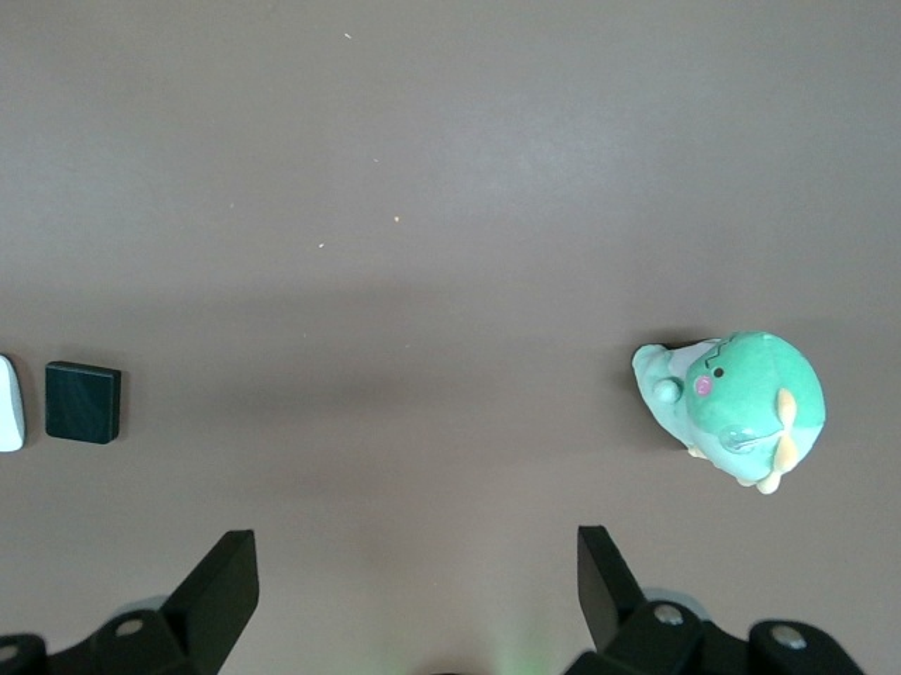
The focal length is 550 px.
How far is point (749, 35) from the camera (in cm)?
51.7
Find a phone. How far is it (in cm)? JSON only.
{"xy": [82, 401], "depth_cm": 59.1}
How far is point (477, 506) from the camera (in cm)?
63.1
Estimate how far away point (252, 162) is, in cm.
54.7
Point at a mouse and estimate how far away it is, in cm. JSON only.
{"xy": [10, 404], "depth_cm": 59.3}
